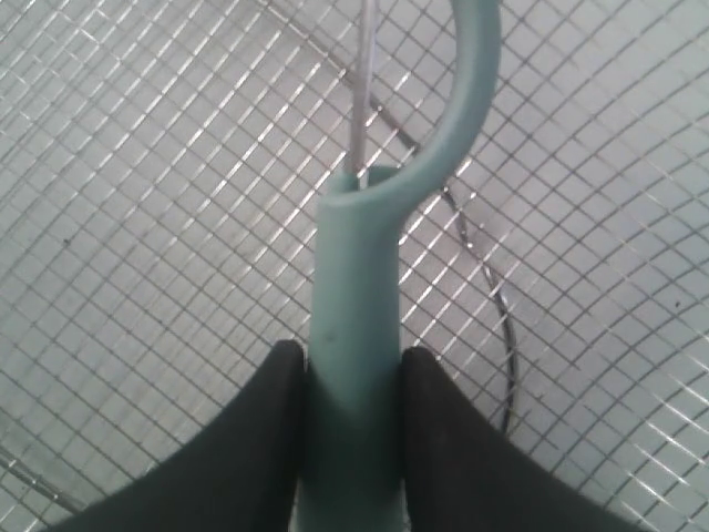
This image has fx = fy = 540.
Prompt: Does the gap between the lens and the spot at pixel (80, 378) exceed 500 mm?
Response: No

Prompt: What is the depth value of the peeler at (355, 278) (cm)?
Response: Close to 10.4 cm.

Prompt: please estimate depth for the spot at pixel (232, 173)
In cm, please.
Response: Depth: 26.2 cm.

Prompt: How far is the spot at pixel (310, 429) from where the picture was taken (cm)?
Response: It's roughly 10.6 cm from the lens.

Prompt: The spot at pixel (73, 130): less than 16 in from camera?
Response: Yes

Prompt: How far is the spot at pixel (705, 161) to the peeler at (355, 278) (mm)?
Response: Around 204 mm, point to point.

